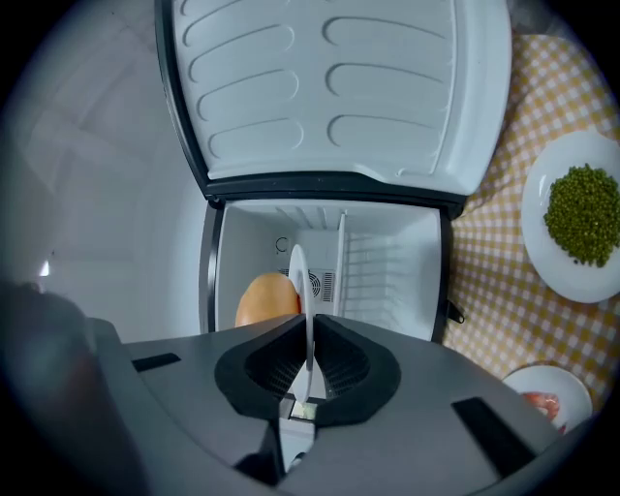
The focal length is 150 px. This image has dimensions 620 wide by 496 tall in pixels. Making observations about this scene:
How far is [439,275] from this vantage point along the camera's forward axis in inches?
8.24

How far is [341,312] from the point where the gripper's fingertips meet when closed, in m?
0.363

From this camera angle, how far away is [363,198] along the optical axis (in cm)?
21.8

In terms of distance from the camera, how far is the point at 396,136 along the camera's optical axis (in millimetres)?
128

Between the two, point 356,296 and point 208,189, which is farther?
point 356,296

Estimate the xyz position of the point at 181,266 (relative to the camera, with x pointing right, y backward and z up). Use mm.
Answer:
(-1343, -1224, -213)

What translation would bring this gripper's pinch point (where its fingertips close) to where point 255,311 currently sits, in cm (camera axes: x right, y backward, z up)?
(-4.3, -1.5, -0.6)

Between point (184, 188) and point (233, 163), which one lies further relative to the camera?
point (184, 188)

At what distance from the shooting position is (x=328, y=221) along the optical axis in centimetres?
35.0

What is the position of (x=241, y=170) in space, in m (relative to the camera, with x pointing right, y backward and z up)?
(-0.102, -0.191, 0.112)

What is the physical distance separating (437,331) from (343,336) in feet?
0.914

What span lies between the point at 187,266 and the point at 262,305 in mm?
1617

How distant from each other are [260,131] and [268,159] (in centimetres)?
3.9

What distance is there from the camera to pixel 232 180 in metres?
0.203

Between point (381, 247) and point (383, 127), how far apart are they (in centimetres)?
35.2

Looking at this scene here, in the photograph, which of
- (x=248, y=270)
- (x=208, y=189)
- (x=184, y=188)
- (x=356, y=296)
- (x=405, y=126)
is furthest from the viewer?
(x=184, y=188)

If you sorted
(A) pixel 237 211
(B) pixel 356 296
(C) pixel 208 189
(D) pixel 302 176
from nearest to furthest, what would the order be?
1. (D) pixel 302 176
2. (C) pixel 208 189
3. (A) pixel 237 211
4. (B) pixel 356 296

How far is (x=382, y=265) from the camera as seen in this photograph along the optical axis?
0.417 metres

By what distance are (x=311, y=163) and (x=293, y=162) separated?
25mm

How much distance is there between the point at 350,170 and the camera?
17.0 cm

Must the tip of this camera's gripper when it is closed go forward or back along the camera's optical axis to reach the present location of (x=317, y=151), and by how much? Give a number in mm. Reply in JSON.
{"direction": "forward", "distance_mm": 57}

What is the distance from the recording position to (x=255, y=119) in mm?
142

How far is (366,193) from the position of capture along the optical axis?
0.197 metres

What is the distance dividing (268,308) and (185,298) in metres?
1.722

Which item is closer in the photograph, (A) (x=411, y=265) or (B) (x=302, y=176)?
(B) (x=302, y=176)

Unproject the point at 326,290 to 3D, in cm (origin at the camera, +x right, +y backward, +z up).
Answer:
(4.9, -43.6, -13.4)

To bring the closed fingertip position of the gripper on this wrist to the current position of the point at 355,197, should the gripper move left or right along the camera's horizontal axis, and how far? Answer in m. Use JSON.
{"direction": "right", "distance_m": 0.076}
